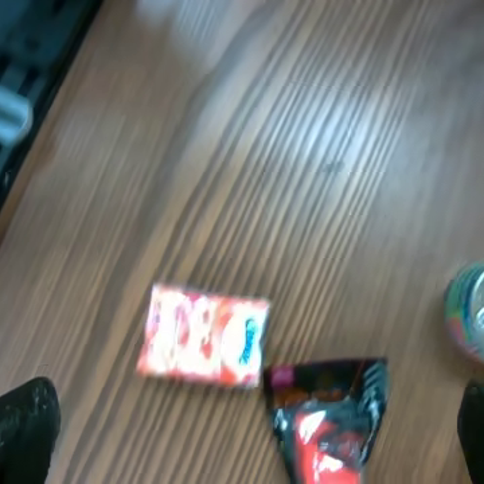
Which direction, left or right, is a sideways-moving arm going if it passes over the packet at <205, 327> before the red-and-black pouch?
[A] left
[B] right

B

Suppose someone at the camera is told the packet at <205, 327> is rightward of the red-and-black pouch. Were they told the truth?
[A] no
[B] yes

A

